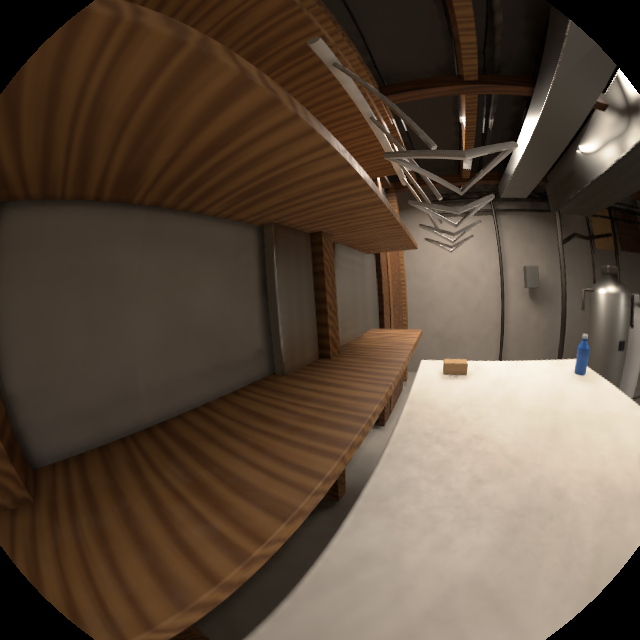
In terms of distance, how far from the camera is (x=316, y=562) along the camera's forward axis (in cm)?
27.3

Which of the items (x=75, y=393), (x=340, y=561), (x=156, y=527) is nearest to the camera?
(x=156, y=527)

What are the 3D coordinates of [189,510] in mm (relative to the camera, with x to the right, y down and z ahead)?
(-191, 278, 227)

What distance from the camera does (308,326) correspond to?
0.983 m

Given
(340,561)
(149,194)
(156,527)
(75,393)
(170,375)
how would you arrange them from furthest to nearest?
1. (170,375)
2. (149,194)
3. (75,393)
4. (340,561)
5. (156,527)

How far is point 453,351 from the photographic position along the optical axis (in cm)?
305.6

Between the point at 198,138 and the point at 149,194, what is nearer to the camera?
the point at 198,138

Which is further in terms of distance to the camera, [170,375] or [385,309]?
[385,309]

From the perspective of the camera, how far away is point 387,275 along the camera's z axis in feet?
6.598

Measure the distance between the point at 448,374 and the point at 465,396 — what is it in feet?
0.920

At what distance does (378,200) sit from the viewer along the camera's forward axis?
2.067 feet

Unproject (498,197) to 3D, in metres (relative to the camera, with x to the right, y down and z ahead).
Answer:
(2.484, -1.705, 2.305)

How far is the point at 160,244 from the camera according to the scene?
1.617 feet

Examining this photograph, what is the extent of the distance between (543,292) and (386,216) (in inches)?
127.72

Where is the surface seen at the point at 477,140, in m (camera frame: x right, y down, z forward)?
(1.649, -1.880, 1.562)

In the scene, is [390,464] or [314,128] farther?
[390,464]

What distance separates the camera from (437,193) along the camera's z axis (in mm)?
581

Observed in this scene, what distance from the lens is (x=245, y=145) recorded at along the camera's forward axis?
12.41 inches

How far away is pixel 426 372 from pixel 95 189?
5.088 feet

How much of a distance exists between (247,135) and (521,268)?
3.623 metres

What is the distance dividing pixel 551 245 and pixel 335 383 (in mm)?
3710

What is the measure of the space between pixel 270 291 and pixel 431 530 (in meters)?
0.844

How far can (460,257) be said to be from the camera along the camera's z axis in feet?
9.310
